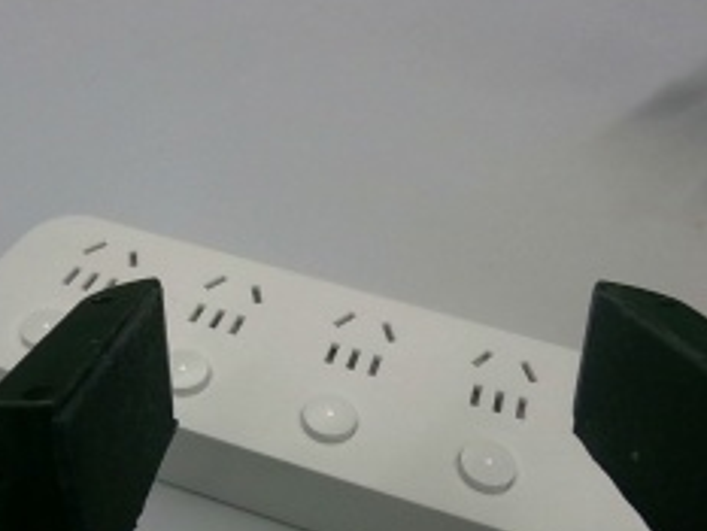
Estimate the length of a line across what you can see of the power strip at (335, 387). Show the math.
Physical size ≈ 7.2 cm
Opposite edges: (292, 523), (365, 294)
Apparent size = √((365 − 292)² + (523 − 294)²) = 240 px
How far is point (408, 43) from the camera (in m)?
0.416
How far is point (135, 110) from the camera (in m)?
0.335
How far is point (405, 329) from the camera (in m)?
0.199
